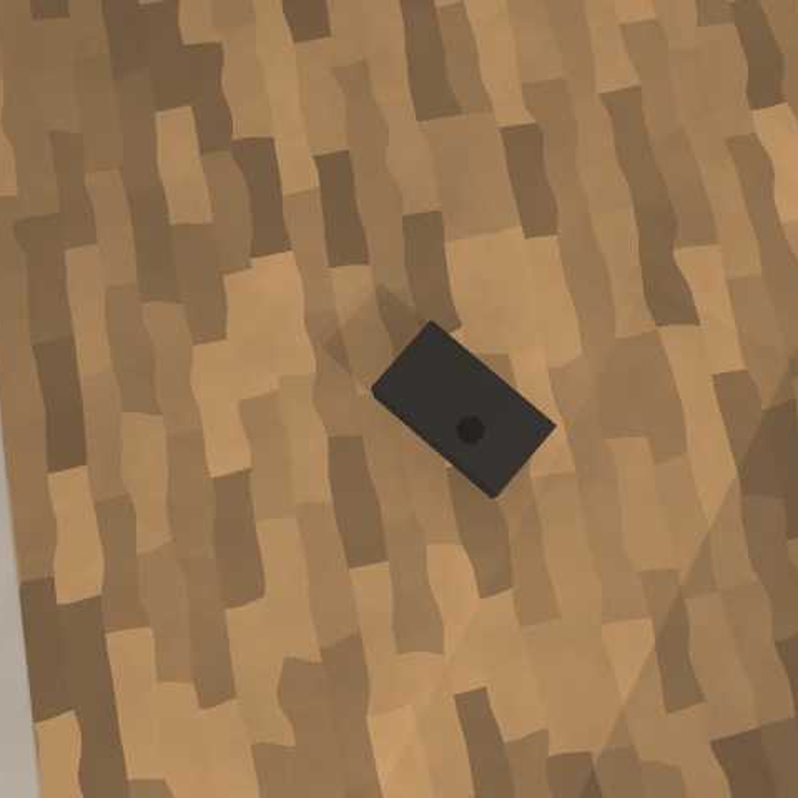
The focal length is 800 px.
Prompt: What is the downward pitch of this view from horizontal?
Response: 81 deg.

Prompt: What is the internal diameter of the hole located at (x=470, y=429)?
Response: 11mm.

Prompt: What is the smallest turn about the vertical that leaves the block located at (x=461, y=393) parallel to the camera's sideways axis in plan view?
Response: 41 deg.

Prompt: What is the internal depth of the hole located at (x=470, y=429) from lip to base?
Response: 12mm.

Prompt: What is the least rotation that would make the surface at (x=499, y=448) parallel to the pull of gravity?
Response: 90 deg.

